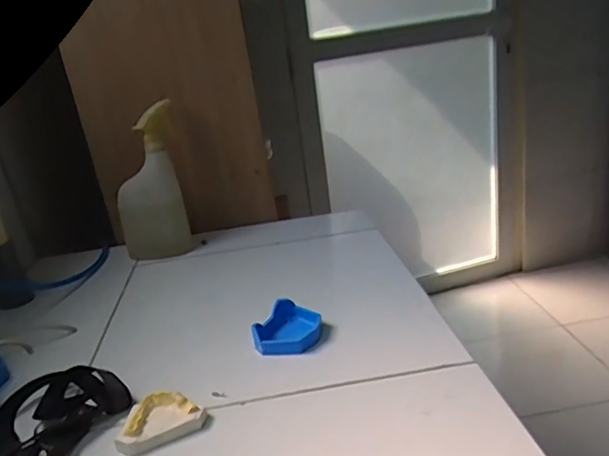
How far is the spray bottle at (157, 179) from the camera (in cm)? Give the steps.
Edges: (146, 109), (169, 257)
True span ≈ 24.3 cm
Span in the image = √((169 - 146)² + (257 - 109)²) = 150 px
Focal length ≈ 550 px
Distance = focal length · true span / span in the image = 550 · 24.3 / 150 = 89.1 cm
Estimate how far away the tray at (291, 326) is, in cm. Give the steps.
Edges: (251, 326), (322, 326)
True span ≈ 8.0 cm
Span in the image = 322 - 251 = 71 px
Distance = focal length · true span / span in the image = 550 · 8.0 / 71 = 62.0 cm
